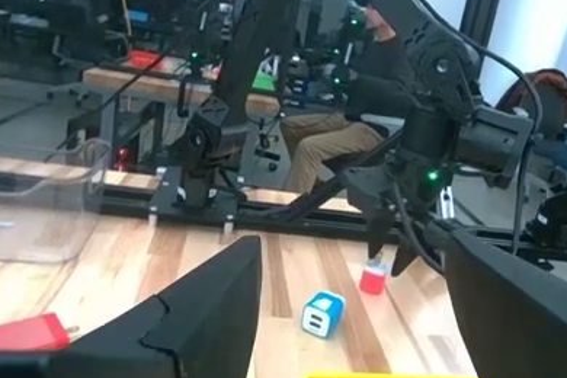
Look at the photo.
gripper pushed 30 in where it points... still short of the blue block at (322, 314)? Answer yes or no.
No.
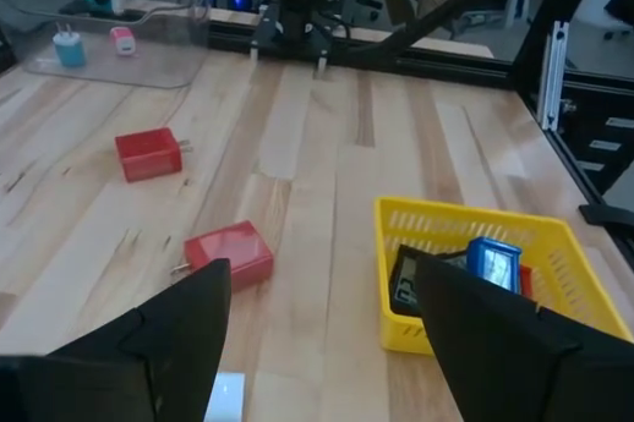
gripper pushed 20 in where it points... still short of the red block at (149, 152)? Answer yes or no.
No.
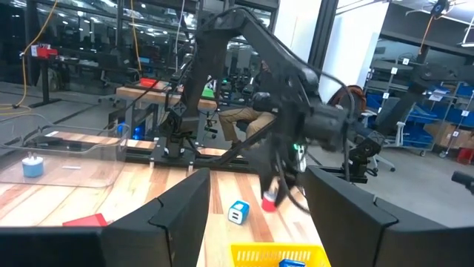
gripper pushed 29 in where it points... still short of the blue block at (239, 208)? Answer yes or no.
No.
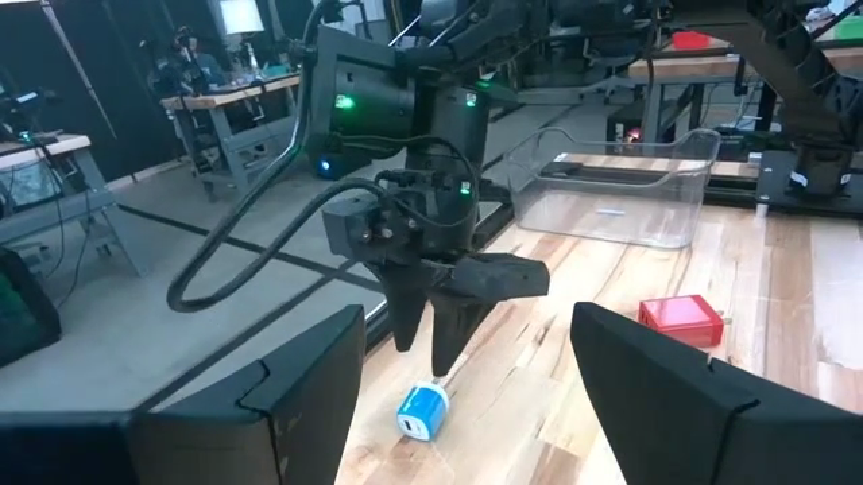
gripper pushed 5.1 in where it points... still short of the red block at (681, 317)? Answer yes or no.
Yes.
